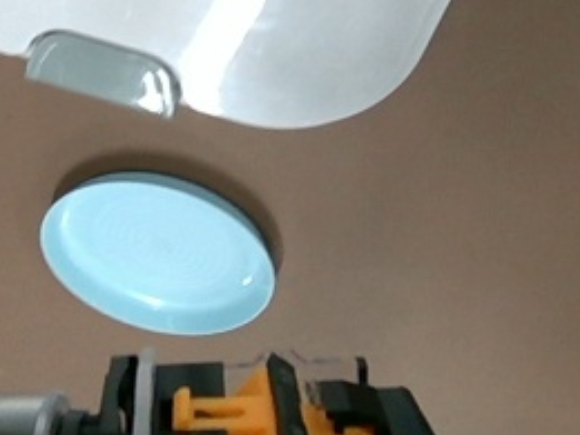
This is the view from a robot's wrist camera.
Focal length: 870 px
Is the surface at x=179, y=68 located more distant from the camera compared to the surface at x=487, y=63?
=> No
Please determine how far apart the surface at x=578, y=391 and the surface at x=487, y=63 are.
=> 14.2 inches
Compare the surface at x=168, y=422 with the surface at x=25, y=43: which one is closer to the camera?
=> The surface at x=168, y=422
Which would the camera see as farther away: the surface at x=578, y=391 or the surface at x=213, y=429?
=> The surface at x=578, y=391
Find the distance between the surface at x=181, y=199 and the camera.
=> 25.1 inches
